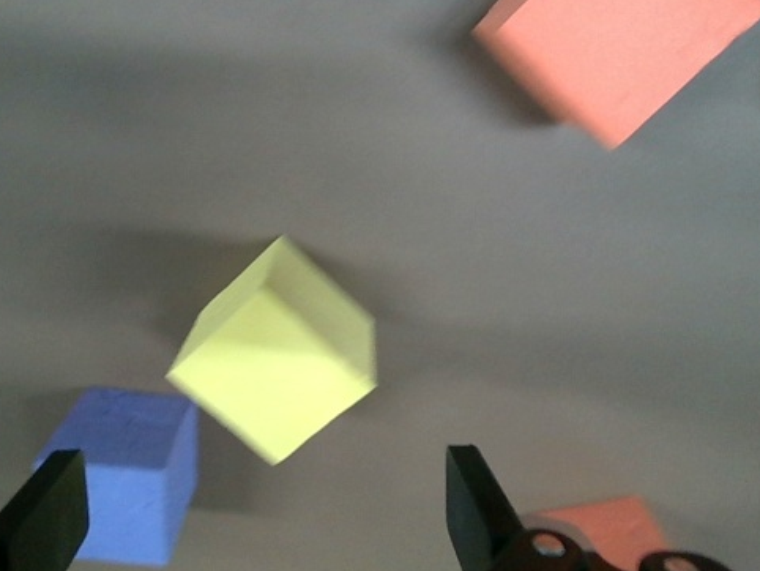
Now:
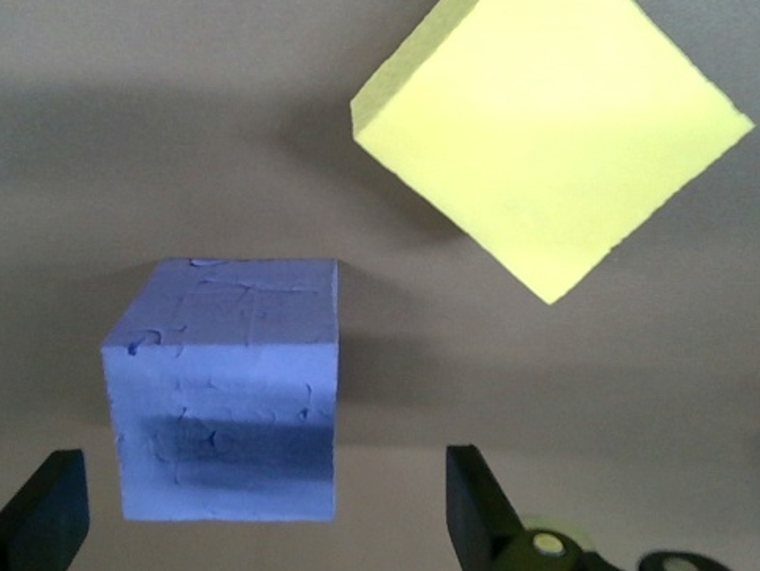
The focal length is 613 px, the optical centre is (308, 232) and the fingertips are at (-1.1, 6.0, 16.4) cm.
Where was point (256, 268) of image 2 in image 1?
[141, 402]
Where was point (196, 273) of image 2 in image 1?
[103, 405]
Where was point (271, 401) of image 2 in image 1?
[127, 505]
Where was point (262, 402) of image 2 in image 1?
[121, 505]
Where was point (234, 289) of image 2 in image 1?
[122, 420]
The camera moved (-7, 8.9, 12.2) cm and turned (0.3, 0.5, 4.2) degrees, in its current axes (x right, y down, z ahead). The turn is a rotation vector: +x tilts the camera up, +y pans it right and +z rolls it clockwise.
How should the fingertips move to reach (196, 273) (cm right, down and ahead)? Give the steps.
Same point in image 1: (103, 405)
Lens distortion: small
With the camera's turn undone = (103, 405) rotated by (-0.3, -0.5, -4.2) degrees = (110, 424)
Disparity in y = 424 − 273 = 151 px
Pixels from centre = 424 − 232 = 192 px
Depth = (focal length × move down − pixels from centre × move ahead) / disparity = (613 × 8.9 − 192 × 12.2) / 151 = (5455.7 − 2342.4) / 151 = 3113.3 / 151 = 20.6 cm
Right of the camera = (x − centre x) × depth / focal length = (196 − 308) × 20.6 / 613 = -3.8 cm
Down from the camera = (y − centre y) × depth / focal length = (273 − 232) × 20.6 / 613 = 1.4 cm
From the fingertips = (right, down, depth) − fingertips = (-3.8, 1.4, 20.6) − (-1.1, 6.0, 16.4) = (-2.7, -4.6, 4.2) cm
If I closed now, would that point be between the fingertips? no
